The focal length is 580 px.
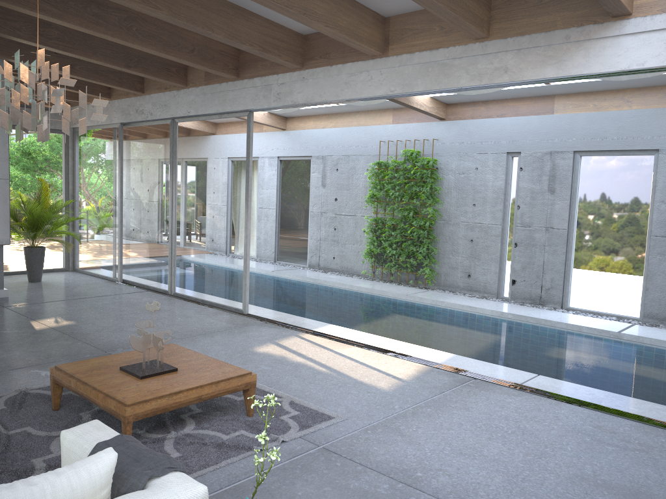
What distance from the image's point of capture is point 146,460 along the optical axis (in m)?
2.45

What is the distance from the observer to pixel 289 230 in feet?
43.7

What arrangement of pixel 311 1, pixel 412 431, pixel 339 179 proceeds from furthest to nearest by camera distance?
pixel 339 179 → pixel 311 1 → pixel 412 431

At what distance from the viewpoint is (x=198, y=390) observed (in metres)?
3.91

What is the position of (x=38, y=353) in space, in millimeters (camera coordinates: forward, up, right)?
(5728, -1030, -2929)

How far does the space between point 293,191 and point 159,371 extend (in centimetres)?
931

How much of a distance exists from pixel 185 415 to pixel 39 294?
5619 millimetres

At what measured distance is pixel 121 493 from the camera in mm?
2284

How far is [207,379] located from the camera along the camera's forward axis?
409 cm

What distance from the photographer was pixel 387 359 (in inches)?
236

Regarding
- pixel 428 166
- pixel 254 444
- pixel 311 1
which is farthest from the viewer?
pixel 428 166

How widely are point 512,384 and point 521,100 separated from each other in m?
5.80

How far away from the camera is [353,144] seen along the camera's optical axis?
1181 centimetres

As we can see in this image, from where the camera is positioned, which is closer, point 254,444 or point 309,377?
point 254,444

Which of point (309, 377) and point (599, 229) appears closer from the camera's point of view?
point (309, 377)

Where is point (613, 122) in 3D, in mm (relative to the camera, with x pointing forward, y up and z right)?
(8483, 1870, 4127)

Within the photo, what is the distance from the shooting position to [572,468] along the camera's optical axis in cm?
370

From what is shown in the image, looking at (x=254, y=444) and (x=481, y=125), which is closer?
(x=254, y=444)

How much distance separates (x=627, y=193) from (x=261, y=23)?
5.80 m

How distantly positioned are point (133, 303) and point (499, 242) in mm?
5959

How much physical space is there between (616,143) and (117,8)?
22.8 feet

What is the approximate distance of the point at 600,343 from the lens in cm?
731

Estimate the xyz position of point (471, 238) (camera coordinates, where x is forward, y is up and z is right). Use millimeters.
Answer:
(10118, 200, 2424)
